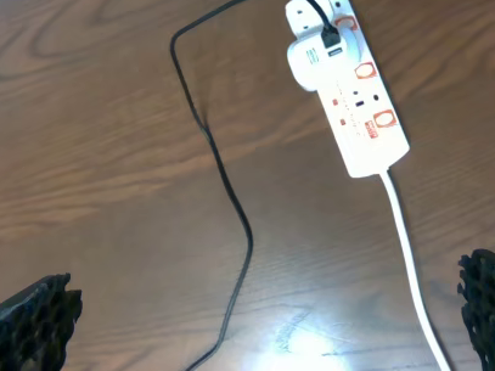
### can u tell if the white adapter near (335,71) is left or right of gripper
Should be right.

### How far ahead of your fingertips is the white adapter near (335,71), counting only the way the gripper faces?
It's 30.7 centimetres.

